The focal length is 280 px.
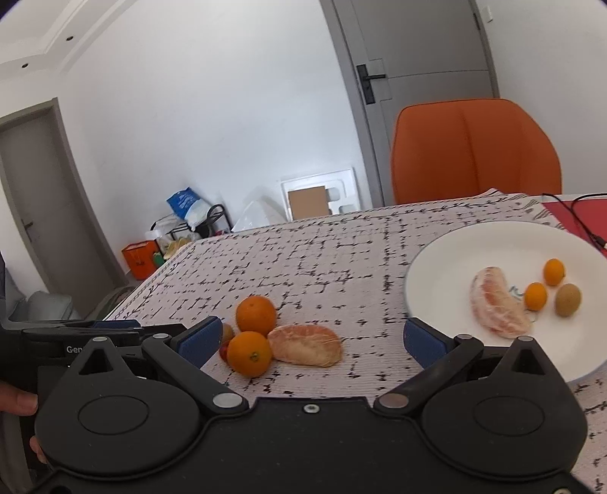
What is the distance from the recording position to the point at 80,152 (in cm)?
186.9

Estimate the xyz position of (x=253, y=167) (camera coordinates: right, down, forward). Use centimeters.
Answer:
(-37.9, -54.4, 176.2)

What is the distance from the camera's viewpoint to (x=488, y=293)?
196mm

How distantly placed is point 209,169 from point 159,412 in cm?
200.1

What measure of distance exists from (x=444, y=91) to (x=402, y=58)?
11.55 inches

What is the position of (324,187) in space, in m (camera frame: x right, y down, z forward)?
(0.076, -0.385, 1.677)

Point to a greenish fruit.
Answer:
[568, 300]

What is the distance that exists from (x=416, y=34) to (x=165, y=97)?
1.679 m

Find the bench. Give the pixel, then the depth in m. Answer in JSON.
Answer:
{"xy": [323, 250], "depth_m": 0.383}

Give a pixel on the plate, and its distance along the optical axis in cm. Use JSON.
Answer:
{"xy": [448, 266], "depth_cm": 25.0}

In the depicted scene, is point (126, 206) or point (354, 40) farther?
point (126, 206)

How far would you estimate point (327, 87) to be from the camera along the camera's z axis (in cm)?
141.5

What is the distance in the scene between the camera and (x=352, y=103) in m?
1.418

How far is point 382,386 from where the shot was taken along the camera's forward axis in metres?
0.184

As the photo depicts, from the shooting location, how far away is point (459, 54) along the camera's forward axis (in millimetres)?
1118

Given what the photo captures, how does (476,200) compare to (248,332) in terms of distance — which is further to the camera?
(476,200)

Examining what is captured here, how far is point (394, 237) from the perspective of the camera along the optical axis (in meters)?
0.356

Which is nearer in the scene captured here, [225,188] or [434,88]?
[434,88]

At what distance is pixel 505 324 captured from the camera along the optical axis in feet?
0.554

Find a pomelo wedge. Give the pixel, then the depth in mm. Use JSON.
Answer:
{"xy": [497, 304], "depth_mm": 185}

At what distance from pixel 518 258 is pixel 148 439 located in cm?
31.0
